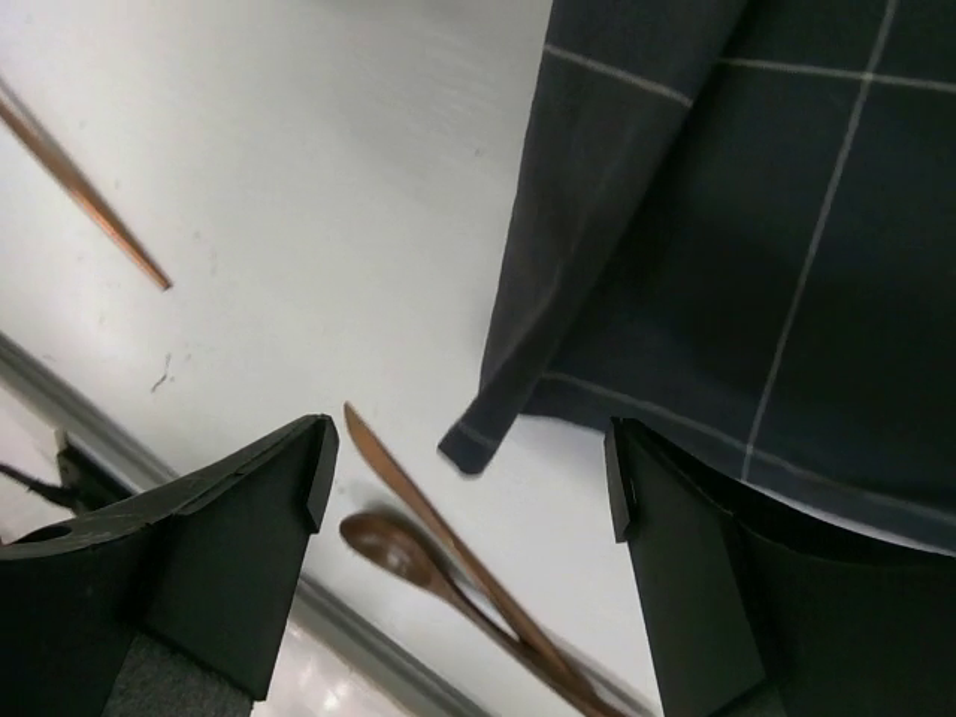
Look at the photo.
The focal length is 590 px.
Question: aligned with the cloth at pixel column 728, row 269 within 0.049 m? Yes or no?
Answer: no

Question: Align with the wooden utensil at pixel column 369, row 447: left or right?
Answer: left

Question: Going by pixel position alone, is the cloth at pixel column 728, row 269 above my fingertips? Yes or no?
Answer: yes

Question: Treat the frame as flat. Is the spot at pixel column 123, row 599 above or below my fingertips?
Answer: below

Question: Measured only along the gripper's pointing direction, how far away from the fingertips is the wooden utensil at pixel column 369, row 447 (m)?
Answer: 0.054 m

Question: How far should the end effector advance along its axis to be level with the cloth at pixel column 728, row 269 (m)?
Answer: 0.034 m

